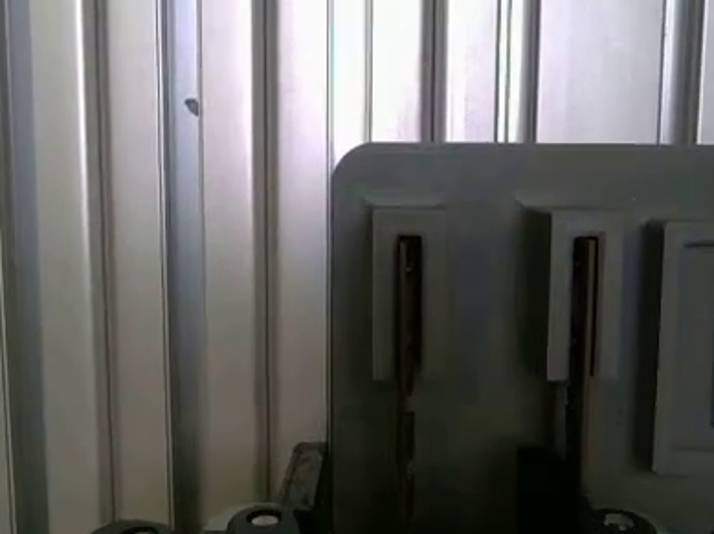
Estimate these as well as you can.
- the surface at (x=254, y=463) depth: 7 in
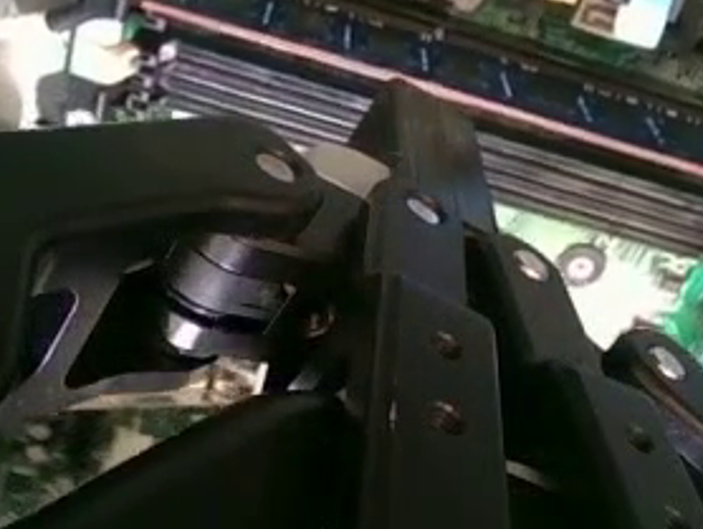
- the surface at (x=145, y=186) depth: 4 in
